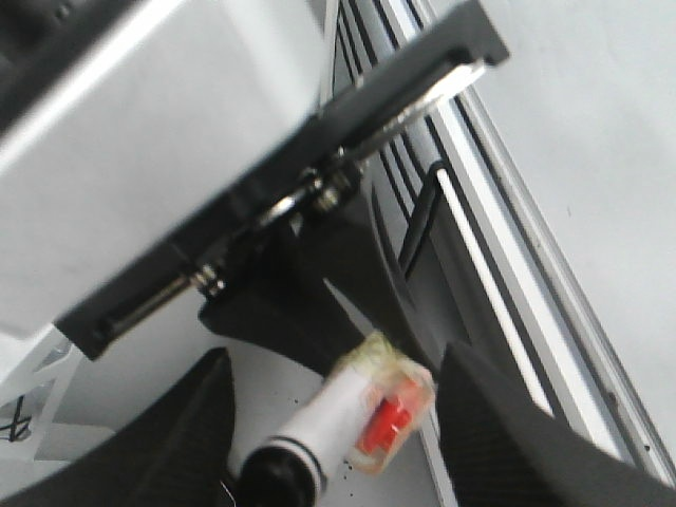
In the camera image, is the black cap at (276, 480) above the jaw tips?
no
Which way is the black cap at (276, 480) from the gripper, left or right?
left
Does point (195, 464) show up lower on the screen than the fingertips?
yes
